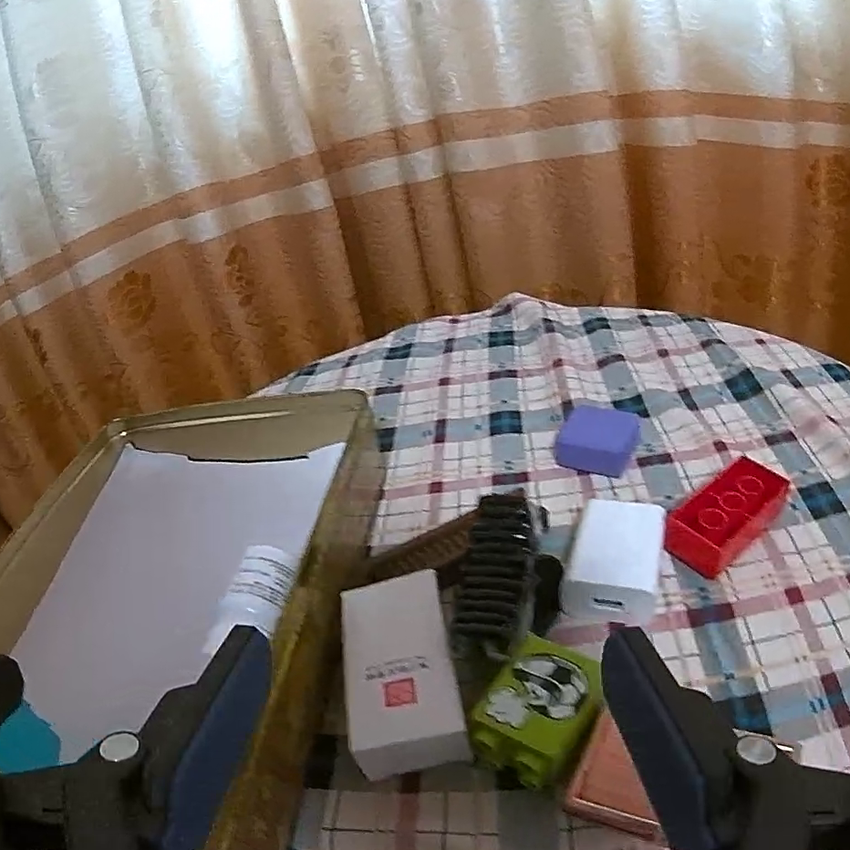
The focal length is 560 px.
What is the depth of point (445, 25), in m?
0.42
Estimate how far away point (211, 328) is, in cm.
72.3
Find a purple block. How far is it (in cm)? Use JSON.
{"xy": [597, 440], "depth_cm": 29.0}
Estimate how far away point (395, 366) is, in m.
0.42
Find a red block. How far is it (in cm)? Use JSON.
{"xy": [719, 518], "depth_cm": 22.6}
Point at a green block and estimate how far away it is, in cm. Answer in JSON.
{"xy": [531, 716], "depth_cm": 16.5}
